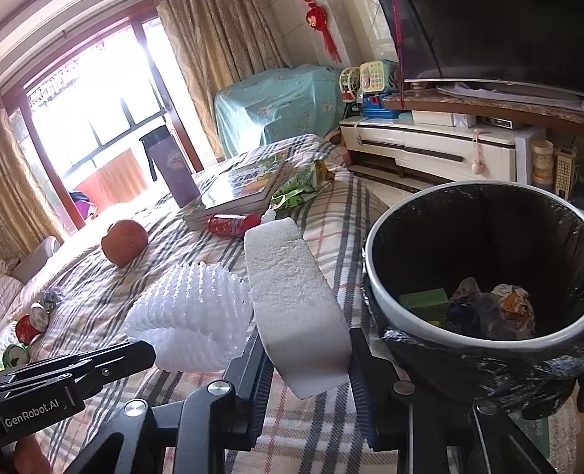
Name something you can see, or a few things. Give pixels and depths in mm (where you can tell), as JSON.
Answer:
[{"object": "bin", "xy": [486, 341]}, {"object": "white foam block", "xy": [292, 300], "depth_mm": 103}]

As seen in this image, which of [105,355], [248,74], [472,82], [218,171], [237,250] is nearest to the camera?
[105,355]

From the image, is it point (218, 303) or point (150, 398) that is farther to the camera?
point (150, 398)

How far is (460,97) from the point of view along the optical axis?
0.934 m

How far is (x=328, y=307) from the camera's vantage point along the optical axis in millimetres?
93

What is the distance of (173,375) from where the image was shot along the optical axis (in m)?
0.211

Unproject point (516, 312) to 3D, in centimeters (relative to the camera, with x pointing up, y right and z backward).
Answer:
(-6.2, 19.5, -18.4)

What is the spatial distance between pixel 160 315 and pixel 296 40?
108.81 inches

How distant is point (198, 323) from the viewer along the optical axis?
0.137m

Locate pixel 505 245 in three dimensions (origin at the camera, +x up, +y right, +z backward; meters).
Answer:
(-0.005, 0.227, -0.242)

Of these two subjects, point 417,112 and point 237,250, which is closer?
point 237,250

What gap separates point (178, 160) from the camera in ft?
1.938

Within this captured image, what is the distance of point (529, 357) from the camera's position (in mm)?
94

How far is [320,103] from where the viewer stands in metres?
1.694

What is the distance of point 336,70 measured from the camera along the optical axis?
1791 millimetres

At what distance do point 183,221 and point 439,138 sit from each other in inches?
42.84

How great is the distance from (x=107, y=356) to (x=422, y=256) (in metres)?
0.284

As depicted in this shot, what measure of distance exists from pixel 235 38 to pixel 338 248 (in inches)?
106.60
